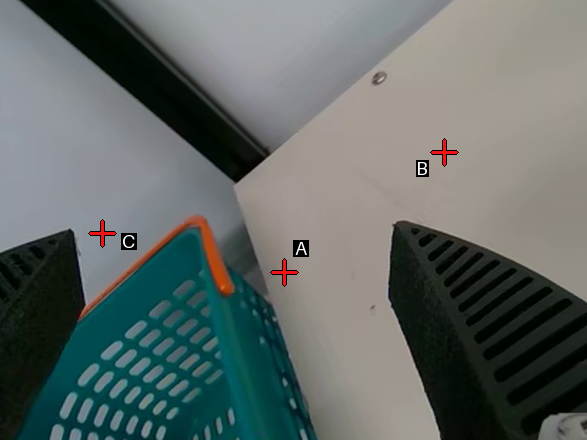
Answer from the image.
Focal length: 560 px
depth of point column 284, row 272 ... 43.2 cm
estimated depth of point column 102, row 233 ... 59.6 cm
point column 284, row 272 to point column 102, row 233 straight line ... 26.0 cm
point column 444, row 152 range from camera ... 39.6 cm
